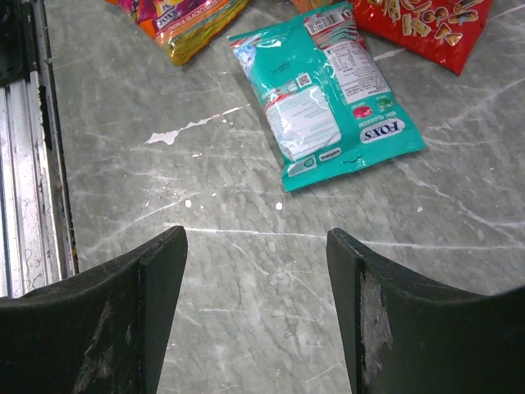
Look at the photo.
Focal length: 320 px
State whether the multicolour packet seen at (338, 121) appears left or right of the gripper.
right

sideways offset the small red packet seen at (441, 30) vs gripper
16.9 cm to the right

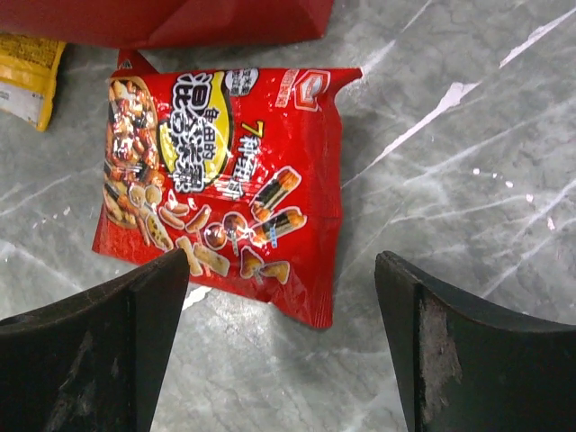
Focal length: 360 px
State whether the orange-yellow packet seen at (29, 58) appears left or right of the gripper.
left

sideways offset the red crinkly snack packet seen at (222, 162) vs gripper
2.7 cm to the left

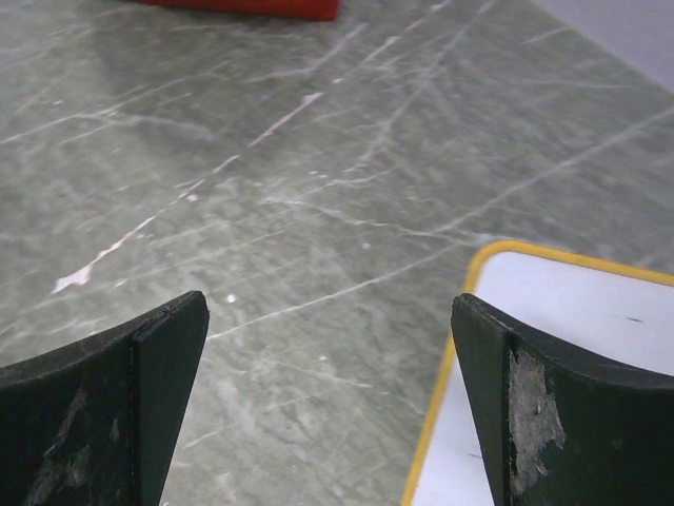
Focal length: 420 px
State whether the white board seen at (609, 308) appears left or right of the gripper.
right

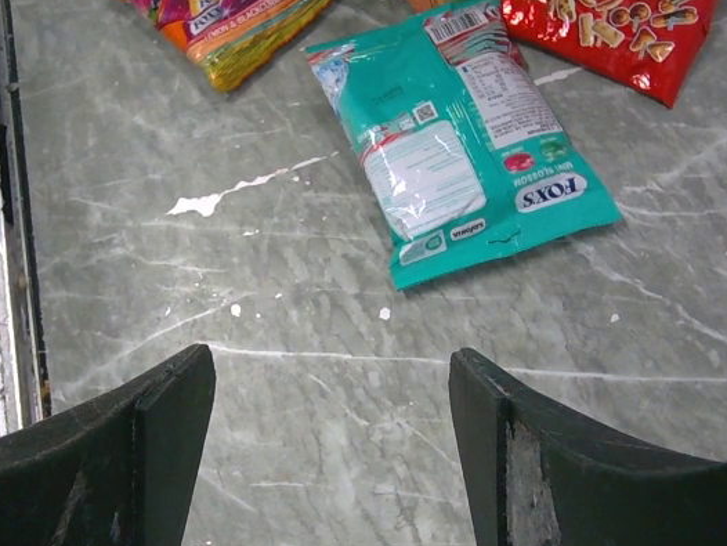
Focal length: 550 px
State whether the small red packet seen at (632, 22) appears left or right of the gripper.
right

